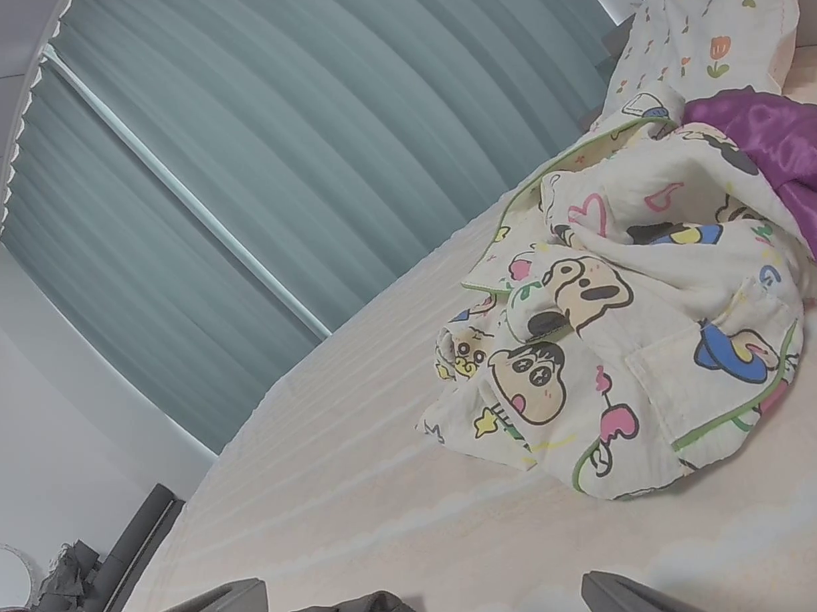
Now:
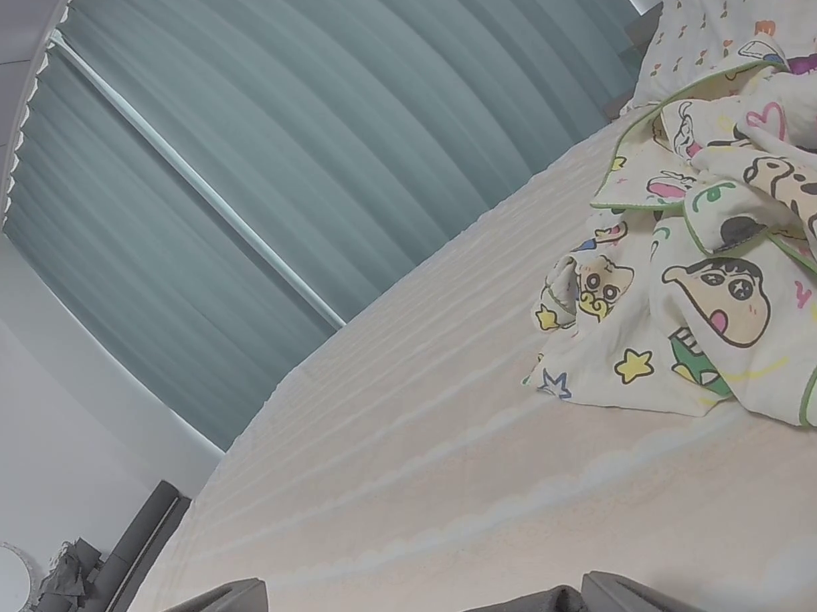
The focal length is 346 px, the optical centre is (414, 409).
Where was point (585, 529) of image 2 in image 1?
[424, 552]
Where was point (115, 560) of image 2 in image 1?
[113, 561]
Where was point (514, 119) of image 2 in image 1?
[492, 135]
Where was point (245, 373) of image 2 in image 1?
[238, 380]
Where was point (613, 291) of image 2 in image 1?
[481, 356]
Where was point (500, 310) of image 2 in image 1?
[433, 347]
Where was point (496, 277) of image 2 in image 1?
[442, 310]
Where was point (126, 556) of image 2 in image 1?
[124, 556]
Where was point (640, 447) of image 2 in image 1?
[475, 492]
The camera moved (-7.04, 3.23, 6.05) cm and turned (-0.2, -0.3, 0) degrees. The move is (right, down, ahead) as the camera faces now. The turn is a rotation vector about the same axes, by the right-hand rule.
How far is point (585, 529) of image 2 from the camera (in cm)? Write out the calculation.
Match in image 1: (424, 552)
Lens distortion: too large to triangulate
Depth ≈ 14.3 cm
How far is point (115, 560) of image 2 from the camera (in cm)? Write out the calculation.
Match in image 1: (113, 561)
Lens distortion: too large to triangulate
Depth ≈ 155.7 cm
